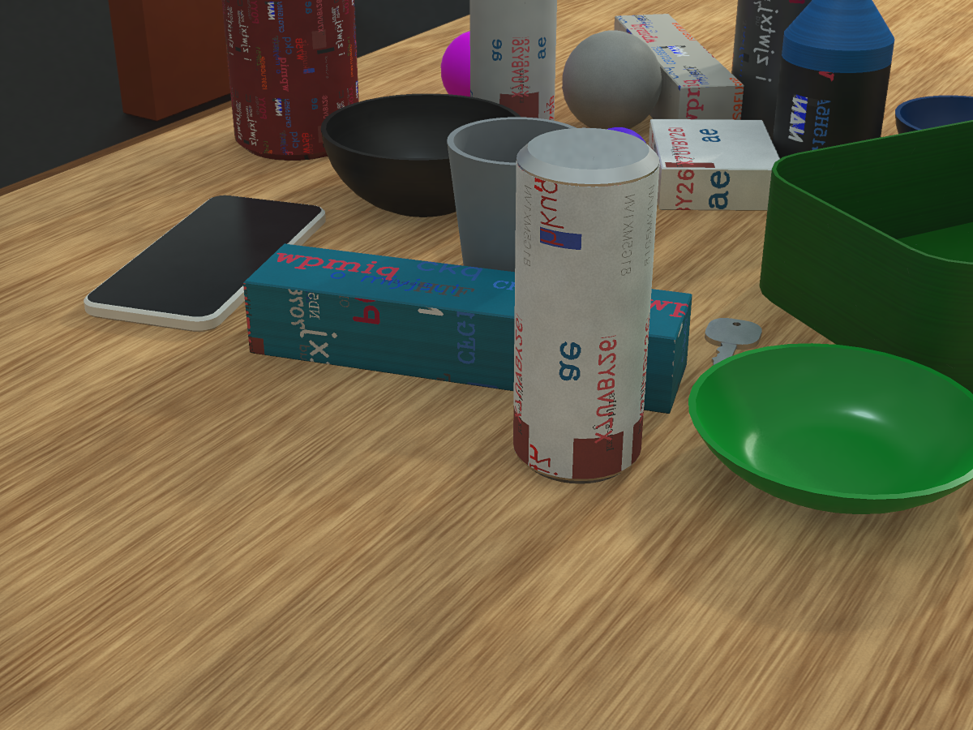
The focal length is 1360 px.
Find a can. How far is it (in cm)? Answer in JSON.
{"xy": [582, 301], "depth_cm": 50.4}
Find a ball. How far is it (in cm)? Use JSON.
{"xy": [611, 80], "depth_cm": 87.8}
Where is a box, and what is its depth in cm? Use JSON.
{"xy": [713, 164], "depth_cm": 79.3}
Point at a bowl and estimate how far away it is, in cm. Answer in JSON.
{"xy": [837, 427], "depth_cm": 57.9}
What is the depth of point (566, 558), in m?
0.505
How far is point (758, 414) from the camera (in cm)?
58.1
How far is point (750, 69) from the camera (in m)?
0.885
